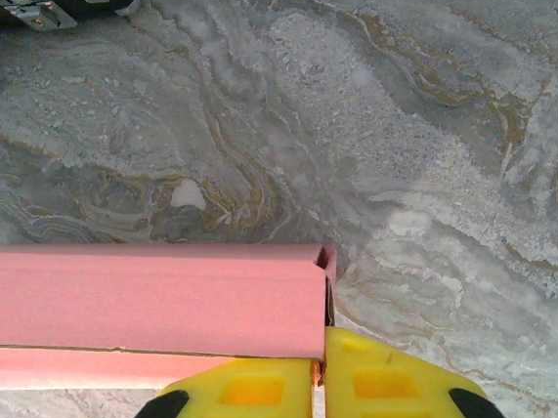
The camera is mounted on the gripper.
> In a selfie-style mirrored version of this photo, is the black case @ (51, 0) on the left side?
no
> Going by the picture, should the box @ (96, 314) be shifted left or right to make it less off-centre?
right
